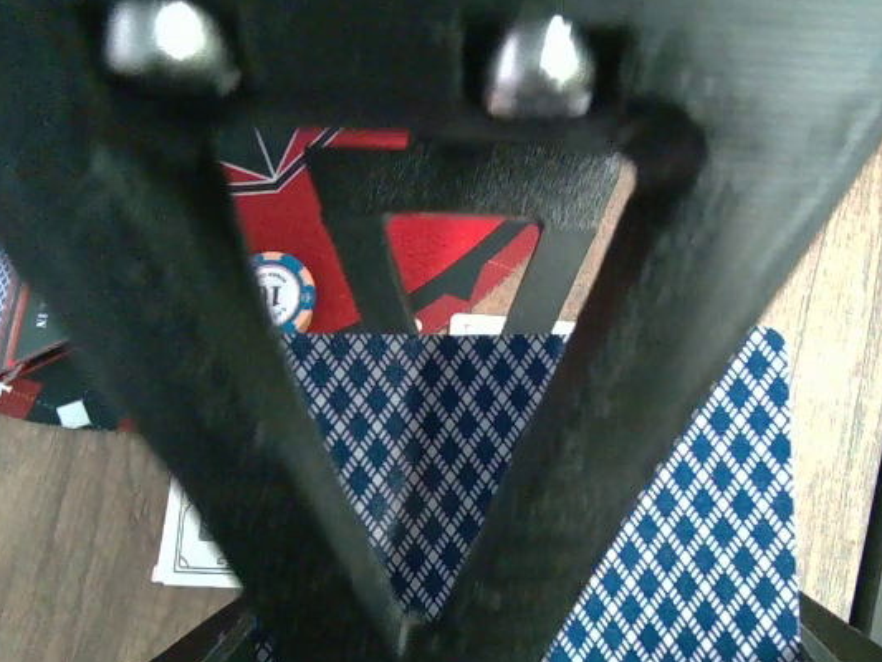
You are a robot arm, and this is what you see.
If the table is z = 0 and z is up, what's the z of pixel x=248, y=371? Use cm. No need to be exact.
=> 22 cm.
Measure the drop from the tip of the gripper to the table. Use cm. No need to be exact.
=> 17 cm.
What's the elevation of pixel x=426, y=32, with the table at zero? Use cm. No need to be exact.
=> 24 cm.
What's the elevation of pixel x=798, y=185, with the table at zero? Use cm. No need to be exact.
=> 23 cm.
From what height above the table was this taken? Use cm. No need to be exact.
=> 27 cm.
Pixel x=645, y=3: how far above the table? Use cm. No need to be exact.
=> 24 cm.
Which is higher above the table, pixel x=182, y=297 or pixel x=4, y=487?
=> Pixel x=182, y=297.
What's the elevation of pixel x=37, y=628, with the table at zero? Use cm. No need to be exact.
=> 0 cm.
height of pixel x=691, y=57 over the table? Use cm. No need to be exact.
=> 24 cm.
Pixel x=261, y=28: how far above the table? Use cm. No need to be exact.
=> 24 cm.
